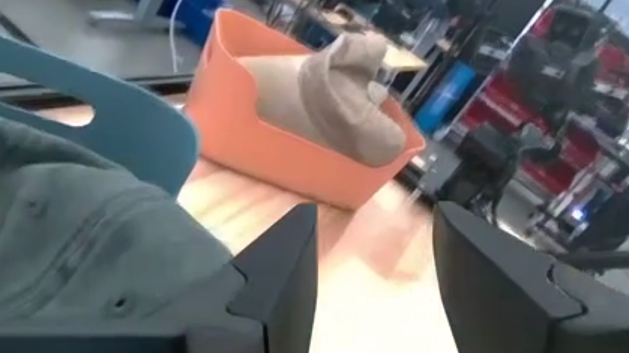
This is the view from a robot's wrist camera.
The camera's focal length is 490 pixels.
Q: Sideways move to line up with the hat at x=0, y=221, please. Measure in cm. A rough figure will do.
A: 14cm left.
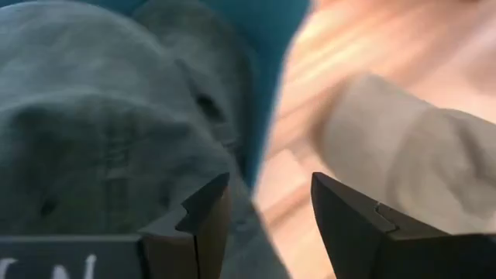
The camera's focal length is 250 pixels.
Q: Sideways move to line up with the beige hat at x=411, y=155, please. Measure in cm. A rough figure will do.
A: 14cm right.
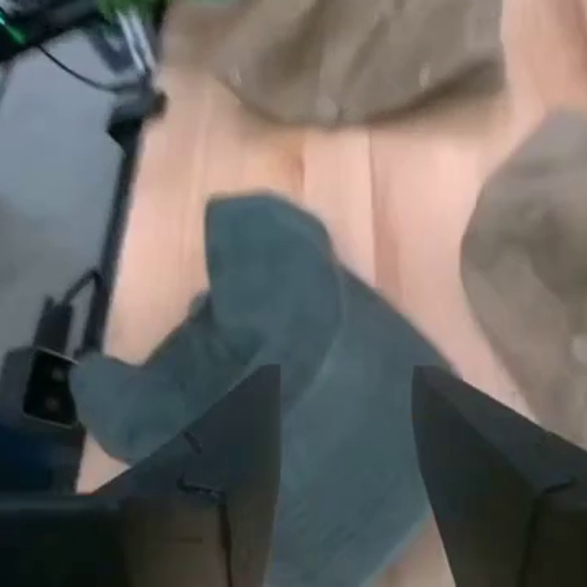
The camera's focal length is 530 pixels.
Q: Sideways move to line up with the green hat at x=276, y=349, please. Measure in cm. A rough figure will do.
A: 2cm left.
